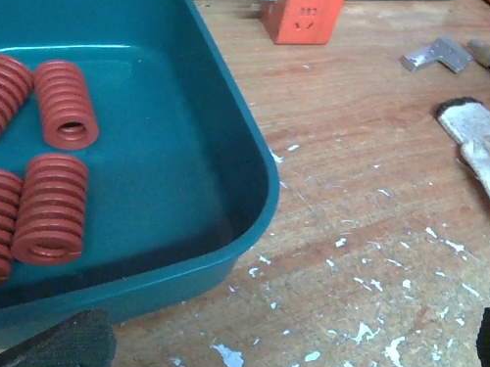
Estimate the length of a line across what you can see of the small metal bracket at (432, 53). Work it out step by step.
True span ≈ 7.1 cm
Endpoints: (408, 52), (470, 55)
Span in pixels = √((470 − 408)² + (55 − 52)²) = 62 px
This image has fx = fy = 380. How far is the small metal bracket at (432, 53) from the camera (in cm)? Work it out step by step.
Depth = focal length × true span ÷ span in pixels = 380 × 7.1 ÷ 62 = 43.5 cm
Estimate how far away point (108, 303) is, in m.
0.142
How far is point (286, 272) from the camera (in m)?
0.228
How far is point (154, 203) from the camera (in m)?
0.230
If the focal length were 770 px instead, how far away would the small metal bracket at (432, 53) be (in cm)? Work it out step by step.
Depth = focal length × true span ÷ span in pixels = 770 × 7.1 ÷ 62 = 88.2 cm
